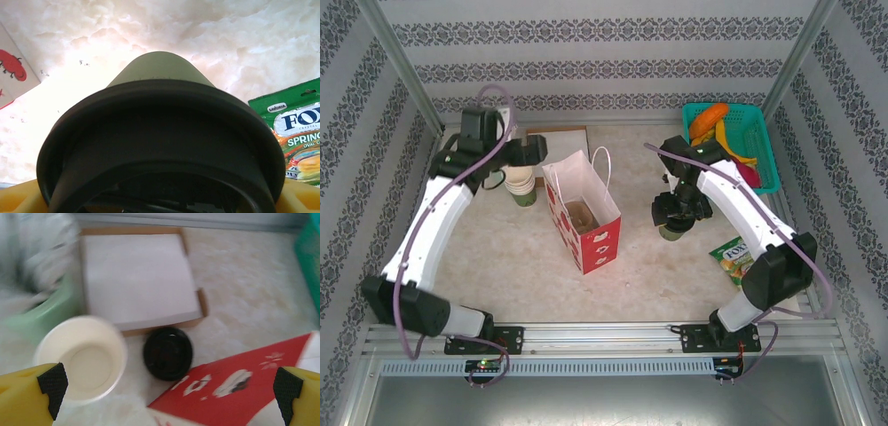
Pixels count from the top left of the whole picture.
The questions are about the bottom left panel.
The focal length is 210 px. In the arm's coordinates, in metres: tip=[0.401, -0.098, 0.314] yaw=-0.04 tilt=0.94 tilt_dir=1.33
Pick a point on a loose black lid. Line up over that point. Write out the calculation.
Loose black lid: at (167, 352)
Going straight down, the gripper lands at: (121, 394)
Error right in the image ≈ 0.071 m
Error up in the image ≈ 0.069 m
Image right, in the arm's axes = (cos(yaw), sin(yaw)) = (cos(-0.04), sin(-0.04)) = (0.999, -0.040)
Image up, in the arm's axes = (-sin(yaw), cos(yaw)) = (0.040, 0.999)
Move = error right × image right + error up × image up = 0.071 × (0.999, -0.040) + 0.069 × (0.040, 0.999) = (0.074, 0.066) m
New position = tip + move = (0.401, -0.098) + (0.074, 0.066) = (0.475, -0.032) m
Distance to move = √(0.074² + 0.066²) = 0.099 m
Lined up to begin with (within 0.02 m)? 0.099 ≥ 0.02, so no
